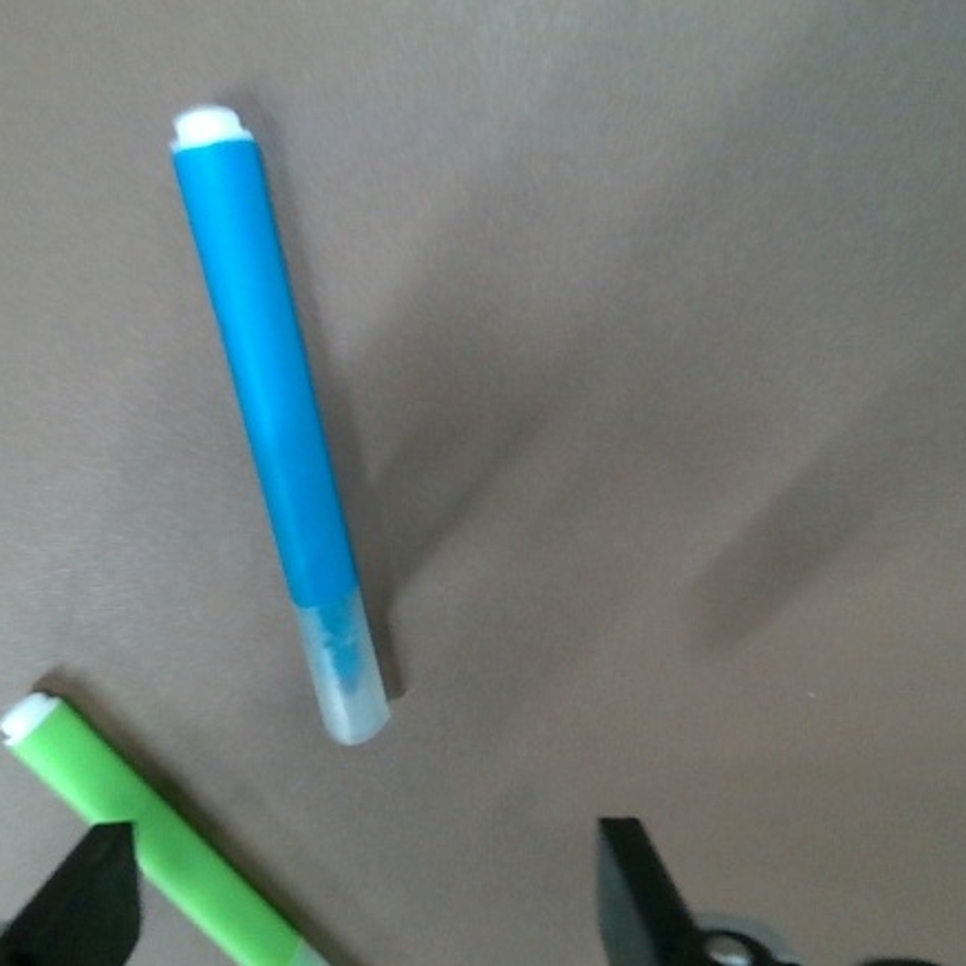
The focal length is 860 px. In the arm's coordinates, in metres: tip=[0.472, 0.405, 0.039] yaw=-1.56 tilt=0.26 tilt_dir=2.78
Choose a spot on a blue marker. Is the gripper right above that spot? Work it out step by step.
Blue marker: at (215, 151)
Where the gripper would land: (395, 712)
Offset right in the image ≈ -0.028 m
Offset up in the image ≈ 0.123 m
Image right, in the arm's axes = (cos(yaw), sin(yaw)) = (cos(-1.56), sin(-1.56)) = (0.011, -1.000)
Image up, in the arm's axes = (-sin(yaw), cos(yaw)) = (1.000, 0.011)
Move = offset right × image right + offset up × image up = -0.028 × (0.011, -1.000) + 0.123 × (1.000, 0.011) = (0.123, 0.029) m
New position = tip + move = (0.472, 0.405) + (0.123, 0.029) = (0.595, 0.434) m
Length of the move = √(0.123² + 0.029²) = 0.126 m
Lined up (within 0.02 m)? 0.126 ≥ 0.02, so no
